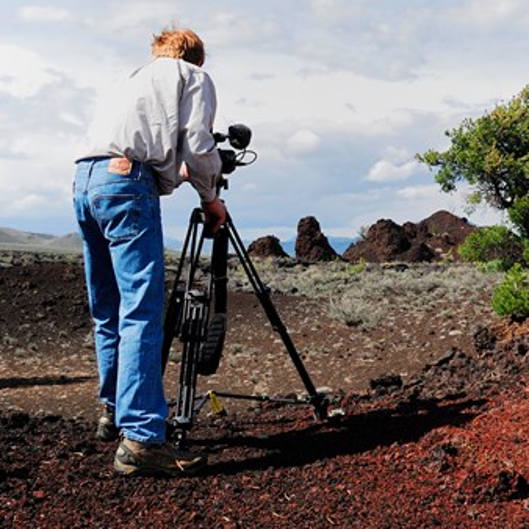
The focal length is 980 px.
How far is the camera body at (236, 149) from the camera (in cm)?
607.4
